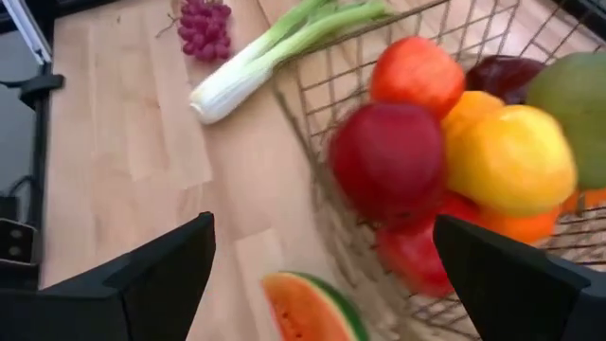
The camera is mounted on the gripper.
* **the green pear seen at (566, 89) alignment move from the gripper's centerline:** 17.4cm to the right and 3.6cm up
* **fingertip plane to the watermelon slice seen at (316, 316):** 9.3cm
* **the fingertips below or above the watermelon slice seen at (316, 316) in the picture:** above
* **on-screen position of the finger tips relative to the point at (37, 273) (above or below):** above
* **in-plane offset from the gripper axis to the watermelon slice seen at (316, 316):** 0.2cm to the right and 13.8cm down
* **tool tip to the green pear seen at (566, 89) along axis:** 12.3cm
